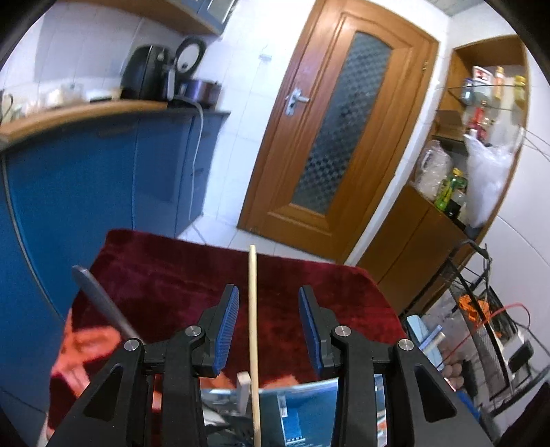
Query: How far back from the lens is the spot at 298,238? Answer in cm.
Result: The camera is 150 cm from the spot at 298,238.
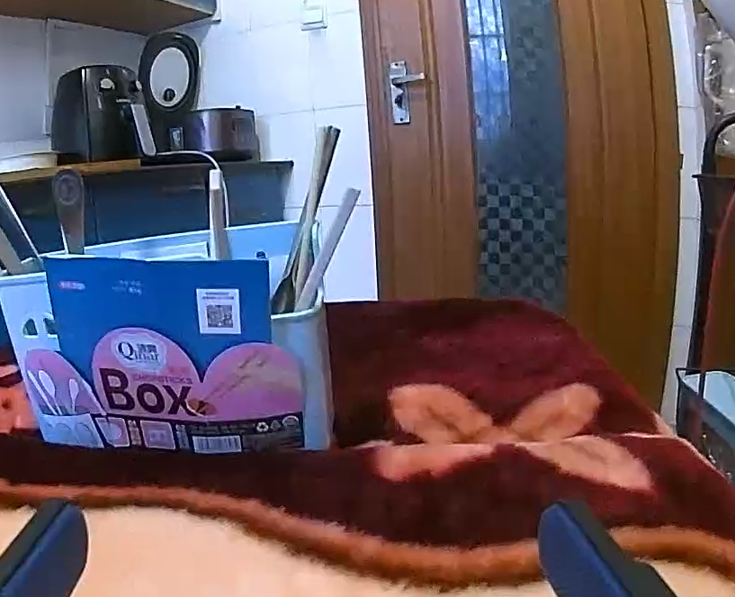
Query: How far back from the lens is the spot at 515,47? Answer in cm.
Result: The camera is 135 cm from the spot at 515,47.
